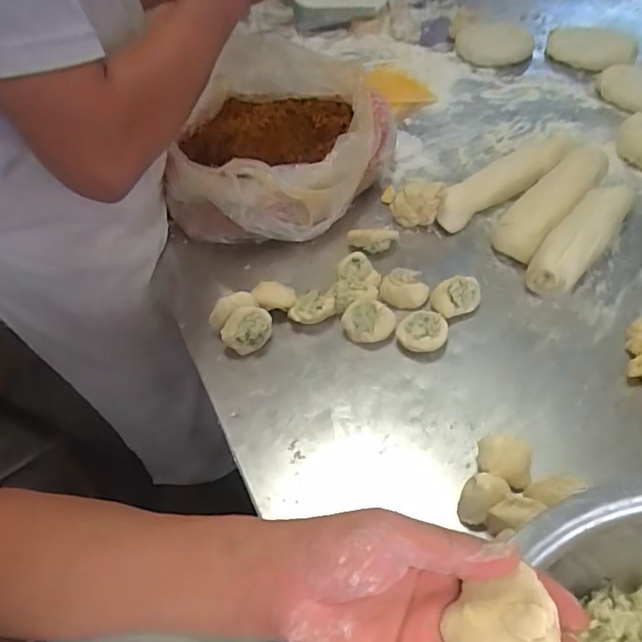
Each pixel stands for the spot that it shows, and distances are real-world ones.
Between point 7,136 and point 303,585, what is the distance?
0.426m

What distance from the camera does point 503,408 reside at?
20.37 inches

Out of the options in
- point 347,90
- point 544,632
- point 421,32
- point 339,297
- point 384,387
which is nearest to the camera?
point 544,632

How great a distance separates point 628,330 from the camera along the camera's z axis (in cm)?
54.1

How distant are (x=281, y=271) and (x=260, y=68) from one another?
0.300 m

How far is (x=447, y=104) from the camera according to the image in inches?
34.41

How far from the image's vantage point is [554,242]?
58.8cm

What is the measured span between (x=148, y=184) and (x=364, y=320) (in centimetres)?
27.8

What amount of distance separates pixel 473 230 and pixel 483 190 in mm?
52

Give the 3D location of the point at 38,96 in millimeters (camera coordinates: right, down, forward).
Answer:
(-215, -171, 407)

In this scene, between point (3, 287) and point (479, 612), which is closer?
point (479, 612)

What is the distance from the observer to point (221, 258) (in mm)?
698

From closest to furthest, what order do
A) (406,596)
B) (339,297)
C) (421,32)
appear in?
(406,596) → (339,297) → (421,32)

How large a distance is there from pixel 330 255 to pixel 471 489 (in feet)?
1.165

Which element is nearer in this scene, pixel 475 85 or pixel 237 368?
pixel 237 368

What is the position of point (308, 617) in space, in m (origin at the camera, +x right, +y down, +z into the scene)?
(-0.006, 0.149, 0.269)

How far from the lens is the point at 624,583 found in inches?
15.10

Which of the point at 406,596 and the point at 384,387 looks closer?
the point at 406,596

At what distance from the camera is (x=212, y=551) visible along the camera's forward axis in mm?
295

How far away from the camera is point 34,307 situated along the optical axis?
2.005 ft

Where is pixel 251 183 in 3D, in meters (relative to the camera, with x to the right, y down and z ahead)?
(-0.082, -0.161, 0.627)

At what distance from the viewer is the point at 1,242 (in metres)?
0.541

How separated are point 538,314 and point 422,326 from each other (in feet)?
0.446
